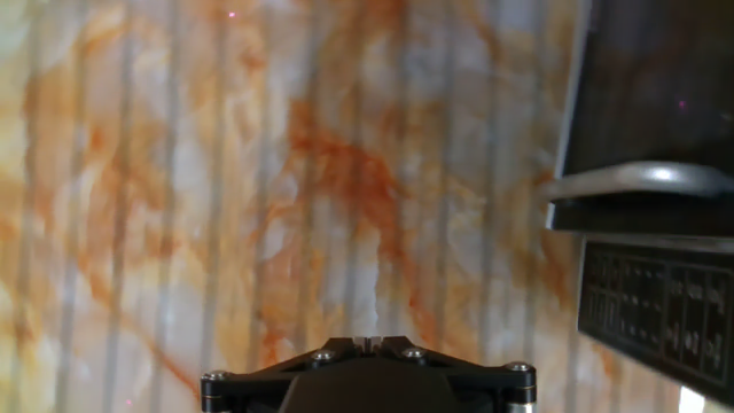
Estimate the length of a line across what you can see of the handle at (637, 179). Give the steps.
Actual span ≈ 1.4 cm
Edges: (637, 162), (638, 190)
Span in the image = √((638 - 637)² + (190 - 162)²) = 28 px
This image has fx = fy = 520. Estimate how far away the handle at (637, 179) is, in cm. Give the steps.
Depth = focal length · actual span / span in the image = 520 · 1.4 / 28 = 26.0 cm
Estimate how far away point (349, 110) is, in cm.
46.5
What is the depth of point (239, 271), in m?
0.459
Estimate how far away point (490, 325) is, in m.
0.465
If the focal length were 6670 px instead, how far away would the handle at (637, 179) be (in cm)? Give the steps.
Depth = focal length · actual span / span in the image = 6670 · 1.4 / 28 = 333.5 cm
